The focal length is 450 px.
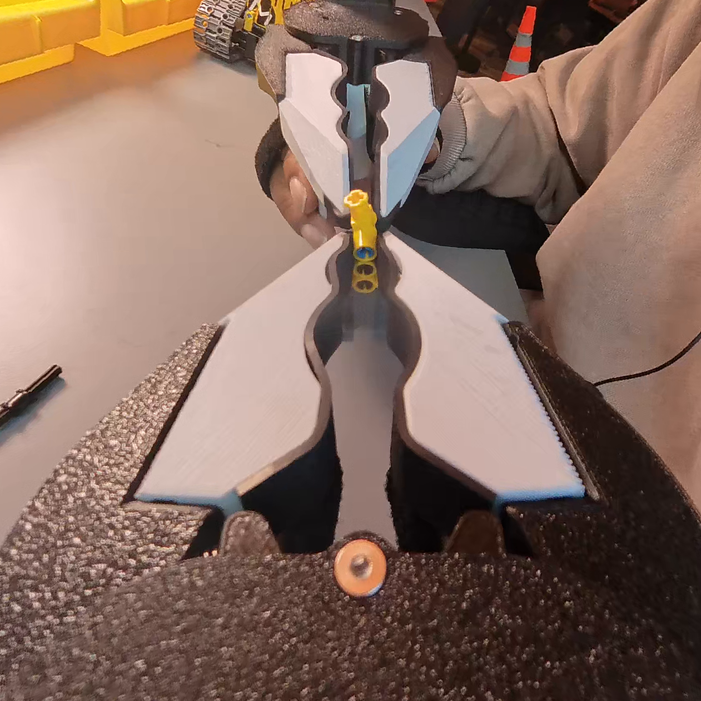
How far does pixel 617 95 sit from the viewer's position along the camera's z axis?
294mm

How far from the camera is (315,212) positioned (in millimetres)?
210

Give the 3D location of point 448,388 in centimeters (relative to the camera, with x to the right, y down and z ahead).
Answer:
(1.8, 0.6, 8.2)

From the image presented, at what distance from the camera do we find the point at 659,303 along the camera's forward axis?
214 millimetres

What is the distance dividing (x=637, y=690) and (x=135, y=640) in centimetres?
5.0

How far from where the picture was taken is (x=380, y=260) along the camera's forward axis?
12.9 centimetres

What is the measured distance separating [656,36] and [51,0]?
0.42 meters

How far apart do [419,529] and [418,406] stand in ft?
0.44

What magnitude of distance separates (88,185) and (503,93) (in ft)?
1.00

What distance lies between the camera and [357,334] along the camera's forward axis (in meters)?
0.26

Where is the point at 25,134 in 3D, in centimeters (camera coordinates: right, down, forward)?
(-20.5, -13.8, 27.8)

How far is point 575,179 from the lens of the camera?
36.4 cm

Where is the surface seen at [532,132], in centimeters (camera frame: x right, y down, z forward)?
(15.0, -17.9, 33.9)

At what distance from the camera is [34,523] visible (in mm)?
68

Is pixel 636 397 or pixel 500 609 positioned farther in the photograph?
pixel 636 397

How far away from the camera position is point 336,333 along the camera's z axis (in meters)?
0.11

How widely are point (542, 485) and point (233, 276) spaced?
0.734 ft

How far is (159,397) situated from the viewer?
3.25 inches

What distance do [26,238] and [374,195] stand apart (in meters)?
0.19
